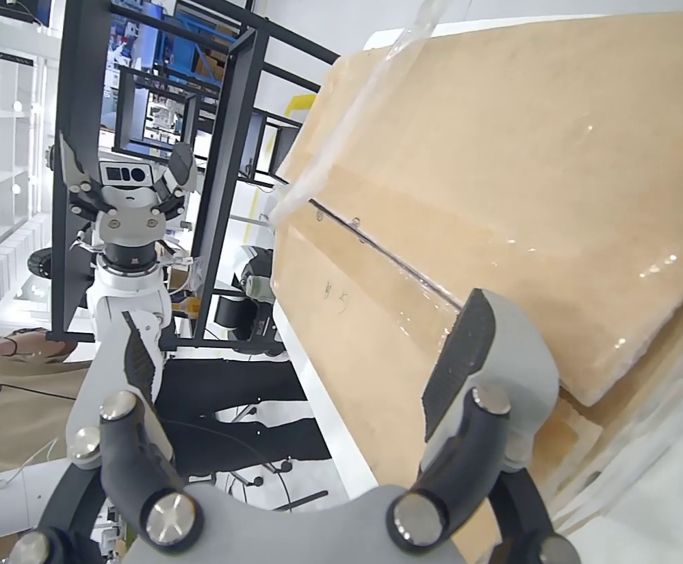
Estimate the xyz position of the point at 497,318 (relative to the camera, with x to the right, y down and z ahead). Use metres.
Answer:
(0.040, 0.010, 0.088)

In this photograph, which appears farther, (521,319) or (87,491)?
(521,319)

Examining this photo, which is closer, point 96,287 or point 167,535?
point 167,535

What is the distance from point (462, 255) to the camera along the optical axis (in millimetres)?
157

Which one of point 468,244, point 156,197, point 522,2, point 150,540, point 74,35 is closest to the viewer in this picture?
point 150,540

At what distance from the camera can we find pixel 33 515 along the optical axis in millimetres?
424

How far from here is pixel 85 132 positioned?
65.9 centimetres

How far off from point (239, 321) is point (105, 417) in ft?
4.655

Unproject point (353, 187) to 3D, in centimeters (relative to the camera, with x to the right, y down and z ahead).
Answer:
(0.9, -6.5, 23.3)

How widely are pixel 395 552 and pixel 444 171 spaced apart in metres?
0.161

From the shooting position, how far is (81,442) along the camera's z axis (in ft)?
0.225

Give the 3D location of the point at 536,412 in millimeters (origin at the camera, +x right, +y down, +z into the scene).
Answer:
(46, 31, 80)

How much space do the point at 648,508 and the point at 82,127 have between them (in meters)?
0.981

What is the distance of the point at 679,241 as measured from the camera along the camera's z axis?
0.094m

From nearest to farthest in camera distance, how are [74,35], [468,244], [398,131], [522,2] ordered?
[468,244], [398,131], [74,35], [522,2]

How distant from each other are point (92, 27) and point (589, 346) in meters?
0.915

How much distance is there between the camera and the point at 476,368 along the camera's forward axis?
80mm

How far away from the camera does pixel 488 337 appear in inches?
3.33

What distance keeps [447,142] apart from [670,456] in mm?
232

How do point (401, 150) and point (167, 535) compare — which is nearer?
point (167, 535)

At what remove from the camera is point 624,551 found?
0.701 ft

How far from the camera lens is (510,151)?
14.3 cm

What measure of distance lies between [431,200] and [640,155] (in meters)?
0.086
